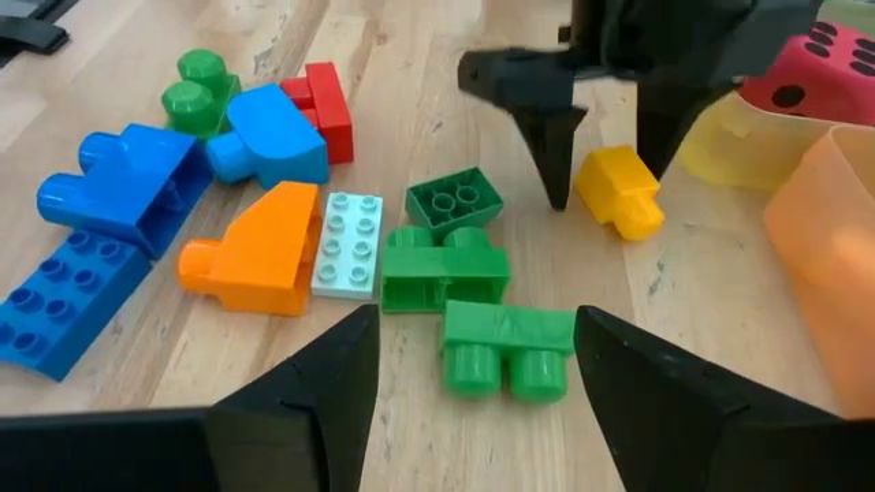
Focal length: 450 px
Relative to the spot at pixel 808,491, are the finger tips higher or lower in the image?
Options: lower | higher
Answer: higher
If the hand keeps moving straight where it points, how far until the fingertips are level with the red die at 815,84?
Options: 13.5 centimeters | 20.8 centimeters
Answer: 20.8 centimeters
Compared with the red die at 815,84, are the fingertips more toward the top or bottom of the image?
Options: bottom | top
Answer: bottom
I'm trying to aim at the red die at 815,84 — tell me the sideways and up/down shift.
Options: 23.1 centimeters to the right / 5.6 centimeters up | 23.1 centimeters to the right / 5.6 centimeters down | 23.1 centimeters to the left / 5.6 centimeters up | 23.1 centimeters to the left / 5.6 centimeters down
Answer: 23.1 centimeters to the right / 5.6 centimeters up
